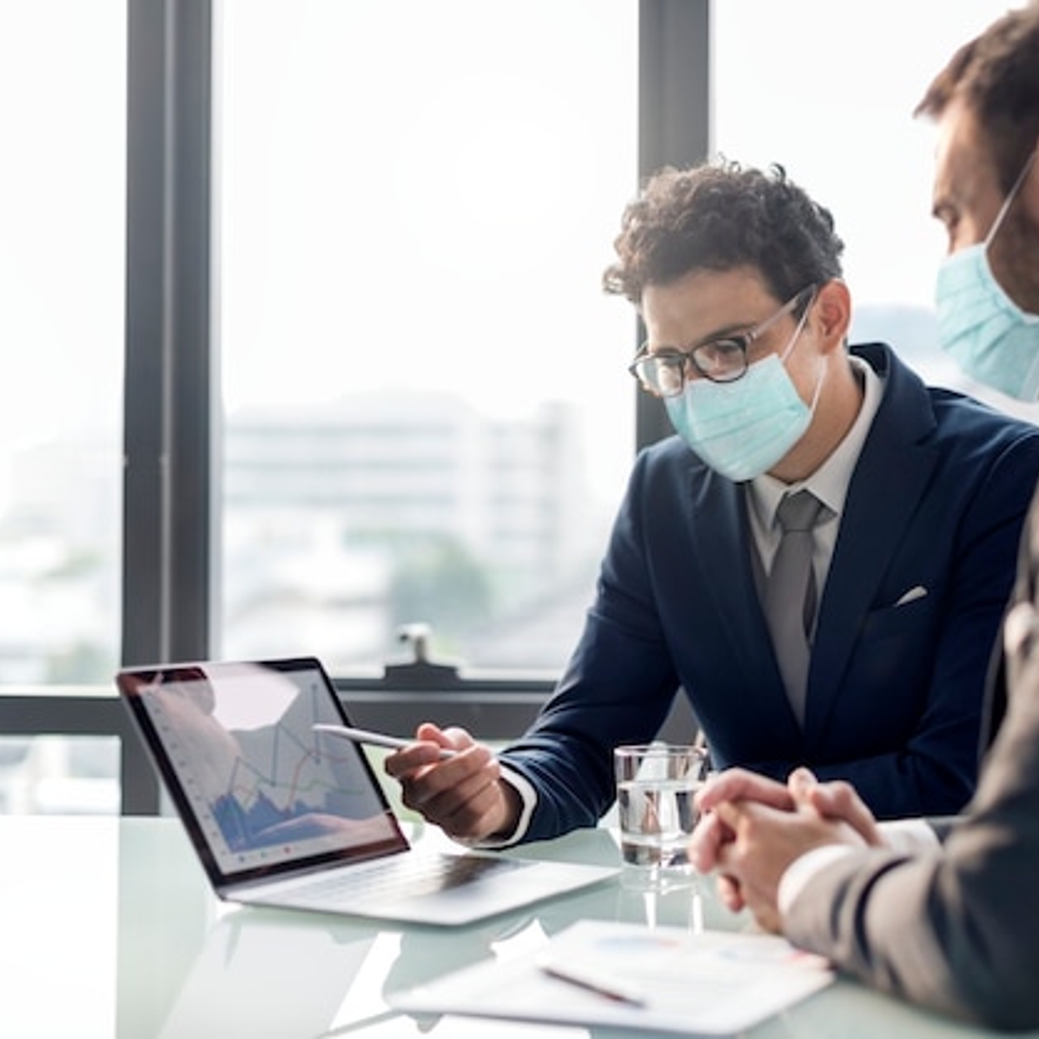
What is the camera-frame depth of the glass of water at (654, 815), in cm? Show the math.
Edges: (659, 742), (659, 871)
Real span across the line of sight ≈ 13.1 cm
Span in pixels = 871 - 742 = 129 px
Focal length ≈ 1610 px
Distance from the camera = focal length · real span / span in pixels = 1610 · 13.1 / 129 = 163.5 cm
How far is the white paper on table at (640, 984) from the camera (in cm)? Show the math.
Edges: (394, 1004), (833, 973)
Real span across the line of sight ≈ 31.8 cm
Span in pixels = √((833 - 394)² + (1004 - 973)²) = 440 px
Distance from the camera = focal length · real span / span in pixels = 1610 · 31.8 / 440 = 116.4 cm
